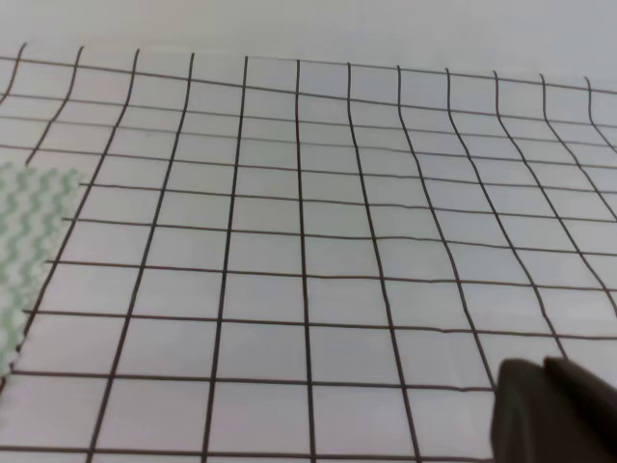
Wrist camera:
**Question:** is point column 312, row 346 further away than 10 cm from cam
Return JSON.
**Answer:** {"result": true}

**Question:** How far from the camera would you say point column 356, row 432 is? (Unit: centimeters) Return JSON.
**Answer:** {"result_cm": 26.7}

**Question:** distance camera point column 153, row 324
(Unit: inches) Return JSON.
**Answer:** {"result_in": 11.7}

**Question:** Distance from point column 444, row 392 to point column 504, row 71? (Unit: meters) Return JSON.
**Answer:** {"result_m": 0.375}

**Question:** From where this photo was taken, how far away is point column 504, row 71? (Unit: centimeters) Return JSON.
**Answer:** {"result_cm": 55.6}

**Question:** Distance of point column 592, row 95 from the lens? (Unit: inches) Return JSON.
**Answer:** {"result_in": 22.0}

